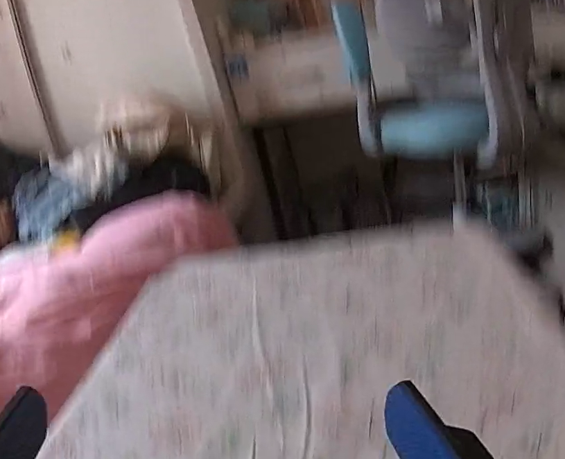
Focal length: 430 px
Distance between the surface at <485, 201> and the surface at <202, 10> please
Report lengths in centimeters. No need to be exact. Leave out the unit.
108
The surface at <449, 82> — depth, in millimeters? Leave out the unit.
796
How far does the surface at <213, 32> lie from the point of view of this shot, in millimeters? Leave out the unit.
1159
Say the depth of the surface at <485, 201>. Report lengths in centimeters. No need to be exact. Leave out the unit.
135
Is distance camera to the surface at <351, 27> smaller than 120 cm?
yes
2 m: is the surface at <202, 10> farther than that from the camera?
no
